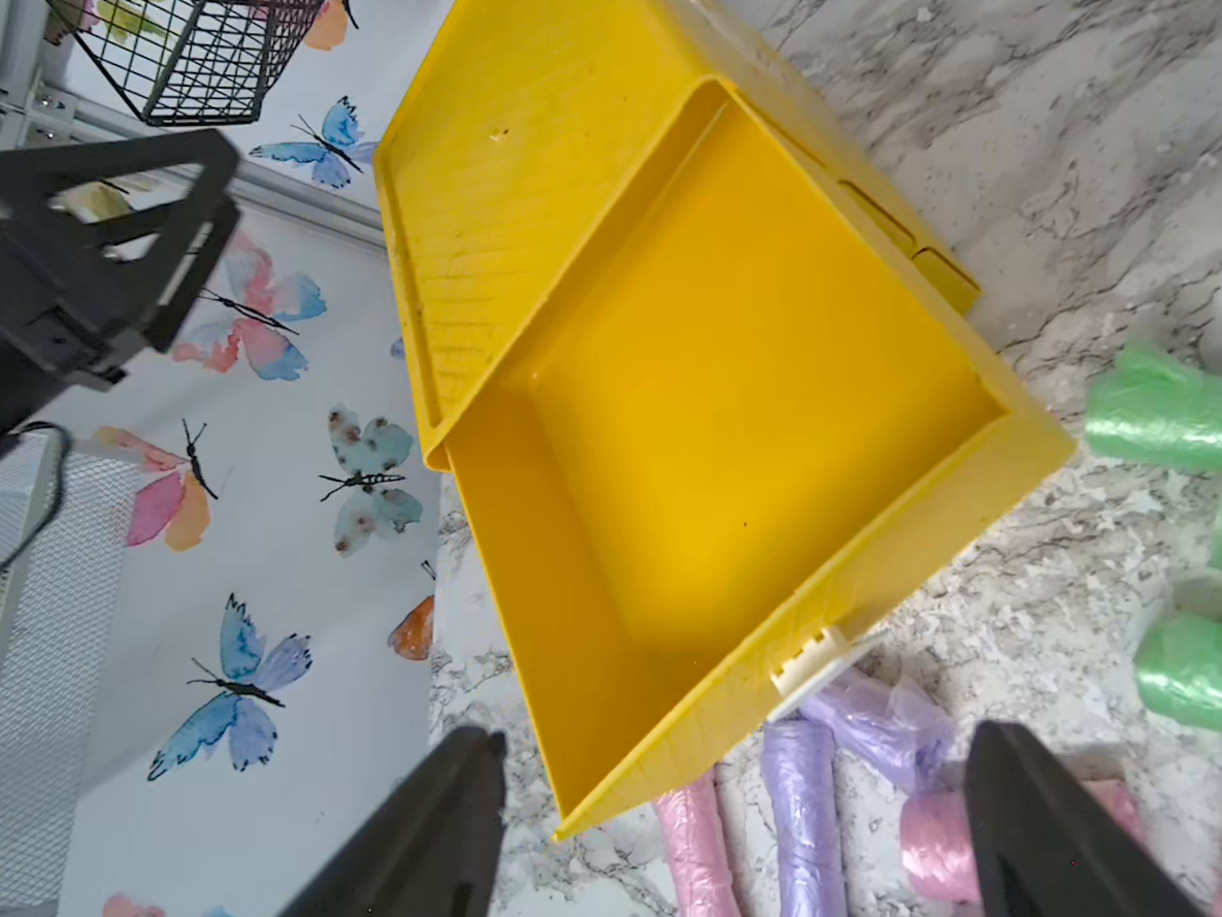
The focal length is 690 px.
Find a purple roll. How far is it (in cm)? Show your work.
Position in the image: (887, 722)
Endpoints: (861, 757), (915, 683)
Span in pixels = √((915 − 861)² + (757 − 683)²) = 92 px
Real span ≈ 4.2 cm
Depth = focal length × real span ÷ span in pixels = 690 × 4.2 ÷ 92 = 31.5 cm
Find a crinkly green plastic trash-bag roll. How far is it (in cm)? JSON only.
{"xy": [1176, 417], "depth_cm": 27.8}
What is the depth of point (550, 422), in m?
0.34
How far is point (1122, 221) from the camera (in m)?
0.34
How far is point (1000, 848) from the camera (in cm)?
8.5
